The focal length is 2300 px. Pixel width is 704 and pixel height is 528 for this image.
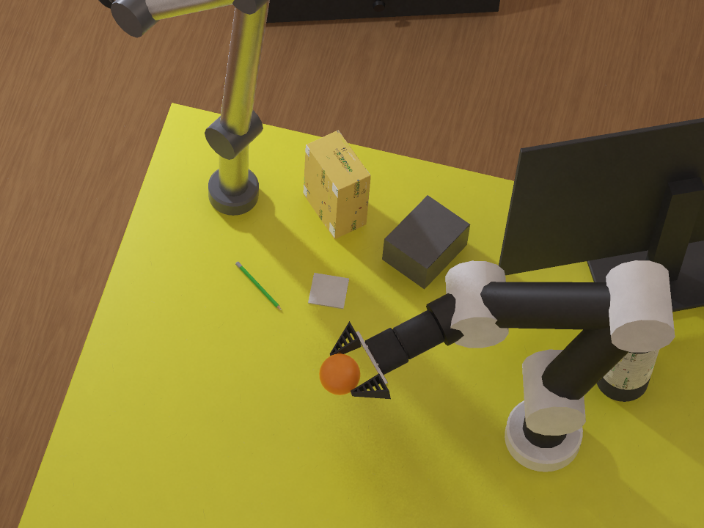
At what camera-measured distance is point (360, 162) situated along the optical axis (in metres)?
3.825

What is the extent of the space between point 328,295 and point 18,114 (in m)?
1.263

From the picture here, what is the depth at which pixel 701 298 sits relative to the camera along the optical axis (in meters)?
3.875

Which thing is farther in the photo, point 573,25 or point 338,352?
point 573,25

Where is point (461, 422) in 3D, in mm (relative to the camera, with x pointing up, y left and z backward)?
(-256, -178, -3737)

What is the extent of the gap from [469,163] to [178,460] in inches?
54.61

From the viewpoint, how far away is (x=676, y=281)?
3891 mm

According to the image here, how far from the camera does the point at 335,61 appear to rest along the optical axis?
4.976m

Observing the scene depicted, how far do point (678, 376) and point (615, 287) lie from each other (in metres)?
0.483

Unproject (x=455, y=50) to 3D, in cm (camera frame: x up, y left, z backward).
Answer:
(46.3, -22.4, -500.7)

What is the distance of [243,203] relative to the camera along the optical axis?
3908 mm

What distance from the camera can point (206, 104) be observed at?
4.898m

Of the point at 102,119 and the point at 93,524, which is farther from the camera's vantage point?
the point at 102,119

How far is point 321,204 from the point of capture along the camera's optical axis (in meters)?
3.897

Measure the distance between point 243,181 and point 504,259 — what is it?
1.541 feet

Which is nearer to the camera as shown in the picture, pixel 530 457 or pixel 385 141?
pixel 530 457

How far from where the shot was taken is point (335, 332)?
3.817 m
